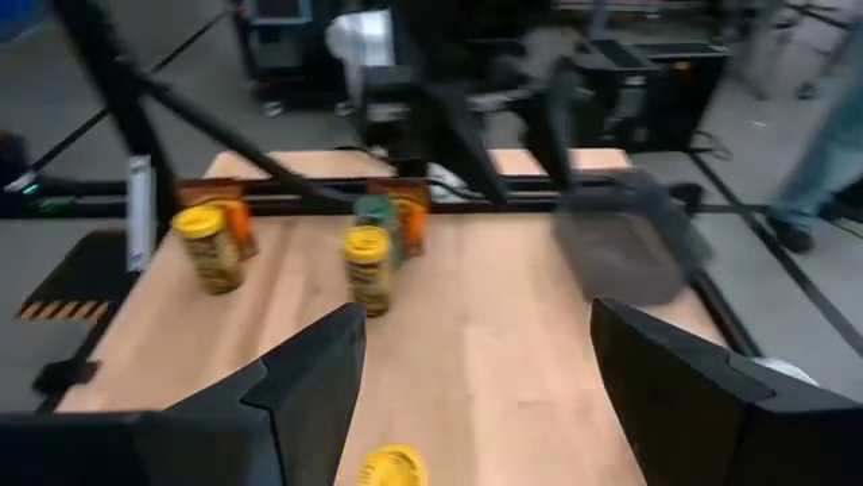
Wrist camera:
[request] Along the approach vector, what's the offset from the TCP to the green-lidded jar @ (375, 213)? I need it in mm. No need to be exact.
[reply] 383
[request] Need to know: does aligning with the green-lidded jar @ (375, 213) require a leftward move of the jaws?
[reply] yes
